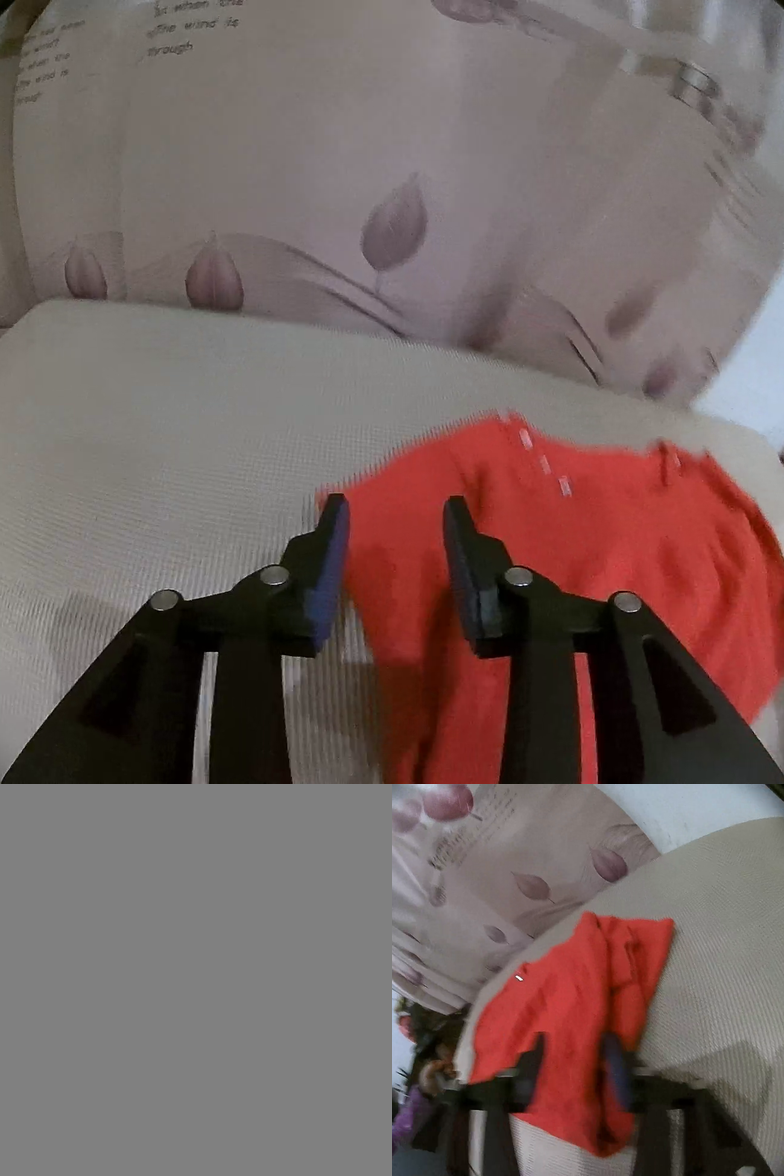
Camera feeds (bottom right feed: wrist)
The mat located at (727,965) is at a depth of 10.9 cm.
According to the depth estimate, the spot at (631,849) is 25.7 cm from the camera.
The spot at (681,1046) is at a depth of 10.8 cm.
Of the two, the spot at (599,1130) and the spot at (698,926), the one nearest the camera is the spot at (599,1130).
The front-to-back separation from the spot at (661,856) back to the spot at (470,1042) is 21.5 cm.
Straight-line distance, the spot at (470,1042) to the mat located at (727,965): 62.2 cm.
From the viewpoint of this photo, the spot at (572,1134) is 10.3 cm away.
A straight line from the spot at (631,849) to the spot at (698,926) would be 21.0 cm long.
